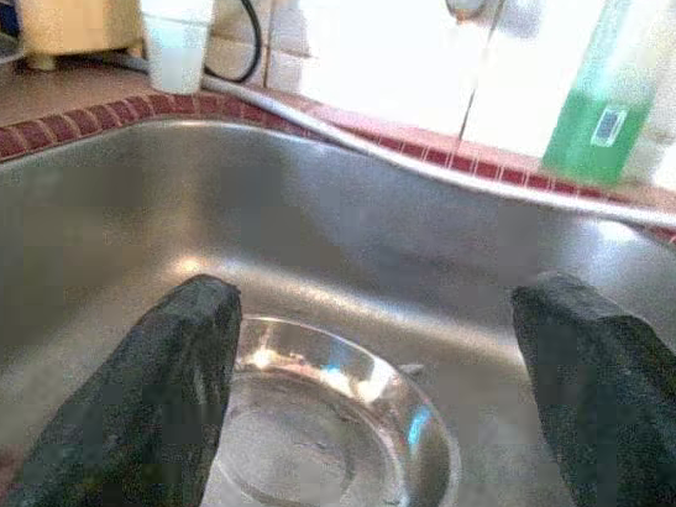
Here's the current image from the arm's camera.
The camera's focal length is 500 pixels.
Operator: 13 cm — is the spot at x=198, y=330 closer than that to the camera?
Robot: yes
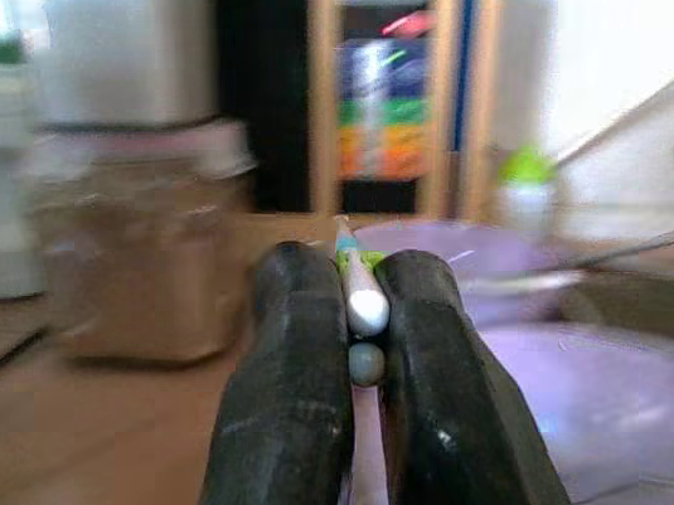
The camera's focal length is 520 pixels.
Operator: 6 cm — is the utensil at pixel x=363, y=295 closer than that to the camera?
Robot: no
